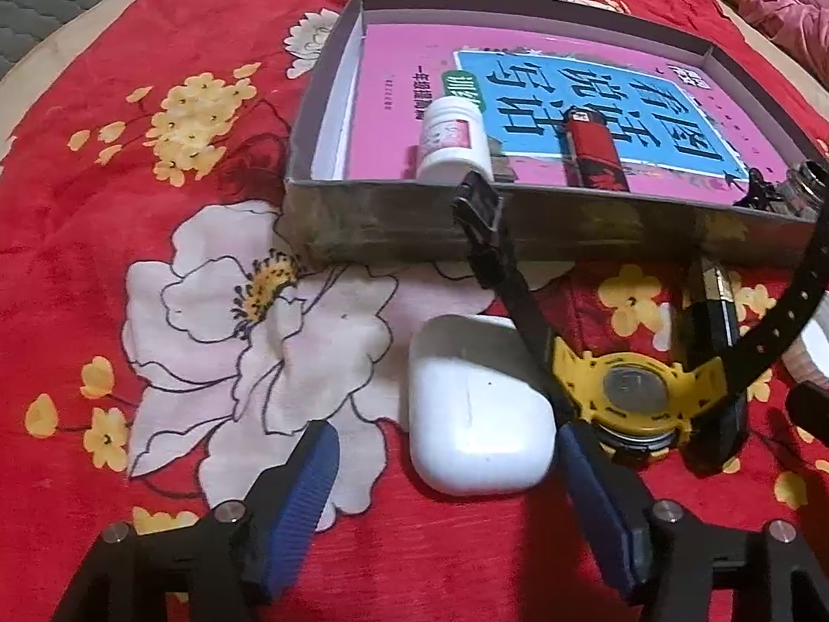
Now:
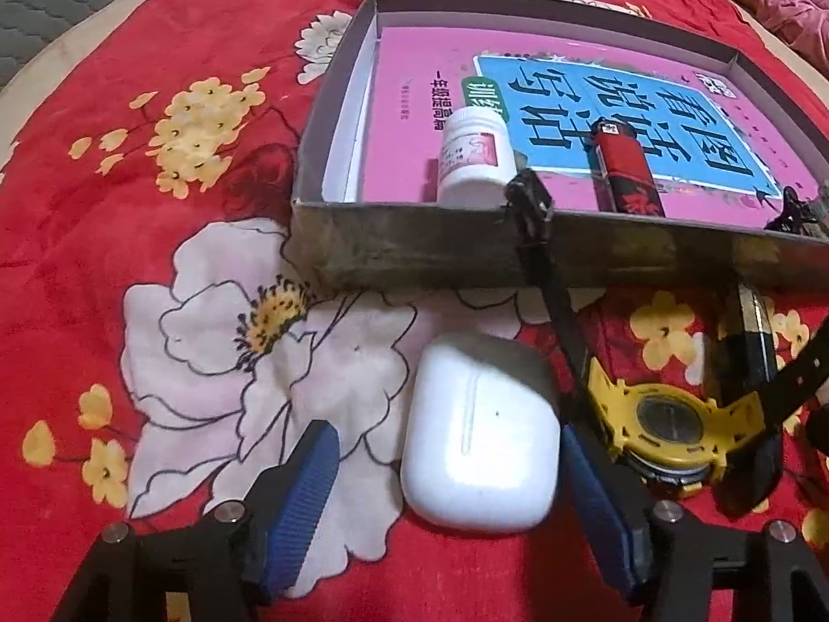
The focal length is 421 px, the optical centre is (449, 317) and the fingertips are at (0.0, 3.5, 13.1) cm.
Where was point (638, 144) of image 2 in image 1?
[608, 131]
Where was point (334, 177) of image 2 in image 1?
[322, 162]
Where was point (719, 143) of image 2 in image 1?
[689, 130]
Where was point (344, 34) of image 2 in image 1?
[331, 32]
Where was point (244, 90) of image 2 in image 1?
[236, 84]
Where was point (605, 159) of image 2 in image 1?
[575, 144]
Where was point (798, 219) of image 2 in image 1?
[763, 198]
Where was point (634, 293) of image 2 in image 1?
[602, 266]
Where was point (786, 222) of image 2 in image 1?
[752, 202]
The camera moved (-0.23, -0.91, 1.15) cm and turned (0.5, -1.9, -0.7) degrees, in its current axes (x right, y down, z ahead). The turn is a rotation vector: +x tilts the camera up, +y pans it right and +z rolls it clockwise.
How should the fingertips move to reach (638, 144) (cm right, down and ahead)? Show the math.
In image 1: (608, 131)
Lens distortion: too large to triangulate
Depth by eye ≈ 16.5 cm
Right of the camera ≈ 8.6 cm
Down from the camera ≈ -7.9 cm
Offset = (right, down, depth) - fingertips = (8.6, -7.9, 16.5) - (0.0, 3.5, 13.1) = (8.6, -11.4, 3.4) cm
Is that point where the fingertips would close? no
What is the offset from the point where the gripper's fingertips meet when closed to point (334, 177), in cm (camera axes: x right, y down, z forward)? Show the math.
In image 1: (322, 162)
Lens distortion: too large to triangulate
Depth by eye ≈ 14.3 cm
Right of the camera ≈ -4.2 cm
Down from the camera ≈ -5.1 cm
Offset = (right, down, depth) - fingertips = (-4.2, -5.1, 14.3) - (0.0, 3.5, 13.1) = (-4.2, -8.6, 1.2) cm
Is that point where the fingertips would close? no
